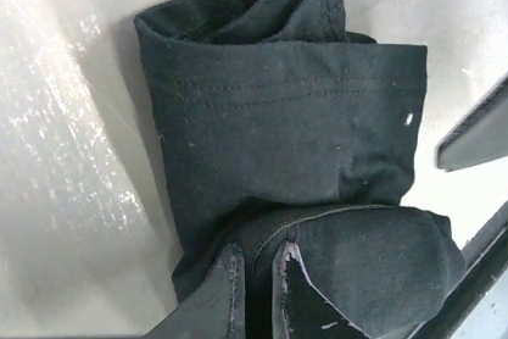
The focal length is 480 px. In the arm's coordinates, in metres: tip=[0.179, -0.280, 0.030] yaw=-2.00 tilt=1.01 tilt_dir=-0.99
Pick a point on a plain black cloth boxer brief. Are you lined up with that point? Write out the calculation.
Plain black cloth boxer brief: at (289, 107)
Where the gripper would land if it went straight down: (219, 244)
Gap right in the picture ≈ 0.006 m
Gap up in the picture ≈ 0.045 m
Picture right, in the arm's axes = (cos(yaw), sin(yaw)) = (cos(-2.00), sin(-2.00)) = (-0.416, -0.909)
Picture up, in the arm's axes = (-sin(yaw), cos(yaw)) = (0.909, -0.416)
Move = gap right * picture right + gap up * picture up = 0.006 * (-0.416, -0.909) + 0.045 * (0.909, -0.416) = (0.038, -0.024) m
Goal = tip + move = (0.179, -0.280) + (0.038, -0.024) = (0.217, -0.304) m
Distance to move = sqrt(0.038^2 + (-0.024)^2) = 0.045 m
Lined up (within 0.02 m)? 0.045 >= 0.02, so no
